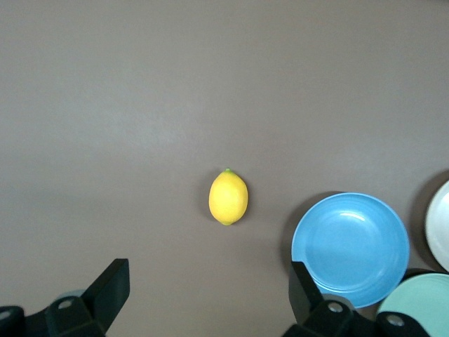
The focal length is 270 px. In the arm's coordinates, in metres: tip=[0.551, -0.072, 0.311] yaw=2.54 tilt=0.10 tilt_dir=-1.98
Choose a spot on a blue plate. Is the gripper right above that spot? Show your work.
Blue plate: pixel (351, 239)
Going straight down, the gripper lands at: (223, 212)
Gap right in the image ≈ 0.221 m
Gap up in the image ≈ -0.057 m
Image right, in the arm's axes = (cos(yaw), sin(yaw)) = (cos(2.54), sin(2.54)) = (-0.824, 0.566)
Image up, in the arm's axes = (-sin(yaw), cos(yaw)) = (-0.566, -0.824)
Move = gap right × image right + gap up × image up = 0.221 × (-0.824, 0.566) + (-0.057) × (-0.566, -0.824) = (-0.150, 0.172) m
New position = tip + move = (0.551, -0.072) + (-0.150, 0.172) = (0.401, 0.100) m
Length of the move = √((-0.150)² + 0.172²) = 0.228 m
Lined up (within 0.02 m)? 0.228 ≥ 0.02, so no
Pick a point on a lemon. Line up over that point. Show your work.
Lemon: pixel (228, 194)
Going straight down, the gripper lands at: (223, 212)
Gap right in the image ≈ 0.007 m
Gap up in the image ≈ 0.028 m
Image right, in the arm's axes = (cos(yaw), sin(yaw)) = (cos(2.54), sin(2.54)) = (-0.824, 0.566)
Image up, in the arm's axes = (-sin(yaw), cos(yaw)) = (-0.566, -0.824)
Move = gap right × image right + gap up × image up = 0.007 × (-0.824, 0.566) + 0.028 × (-0.566, -0.824) = (-0.022, -0.019) m
New position = tip + move = (0.551, -0.072) + (-0.022, -0.019) = (0.529, -0.091) m
Length of the move = √((-0.022)² + (-0.019)²) = 0.029 m
Lined up before moving (within 0.02 m)? 0.029 ≥ 0.02, so no
